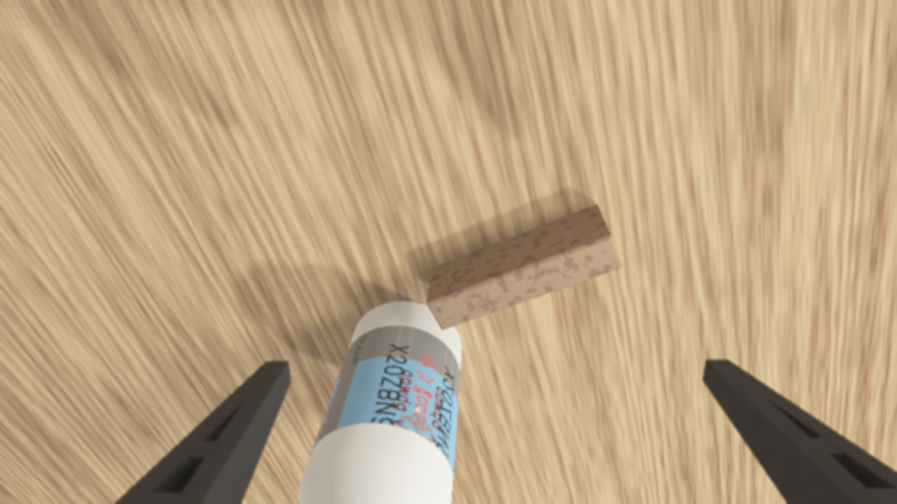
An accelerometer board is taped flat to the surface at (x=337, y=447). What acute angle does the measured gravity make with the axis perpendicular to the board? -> Approx. 90°.
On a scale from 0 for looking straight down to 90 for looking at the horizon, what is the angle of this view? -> Approx. 29°.
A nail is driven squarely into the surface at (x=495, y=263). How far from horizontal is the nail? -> Approx. 0°.
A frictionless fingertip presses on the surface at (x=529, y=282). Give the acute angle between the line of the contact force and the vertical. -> Approx. 0°.
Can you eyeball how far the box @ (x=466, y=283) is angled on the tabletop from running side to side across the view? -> Approx. 26°.
